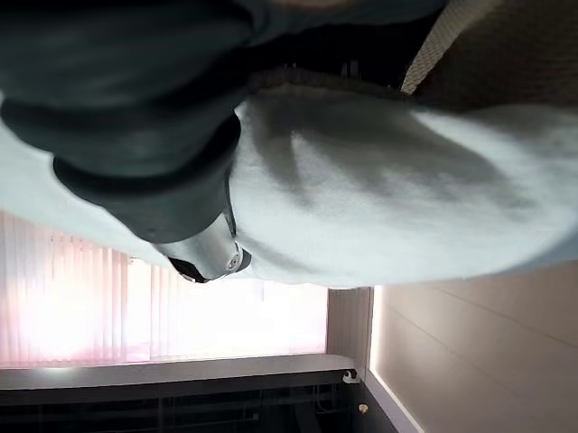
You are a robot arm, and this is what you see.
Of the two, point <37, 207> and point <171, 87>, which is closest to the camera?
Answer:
point <171, 87>
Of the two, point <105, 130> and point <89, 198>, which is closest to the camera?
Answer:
point <105, 130>
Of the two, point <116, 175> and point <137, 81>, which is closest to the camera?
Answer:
point <137, 81>
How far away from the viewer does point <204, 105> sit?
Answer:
6.8 cm
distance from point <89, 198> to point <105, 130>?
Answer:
3.2 cm
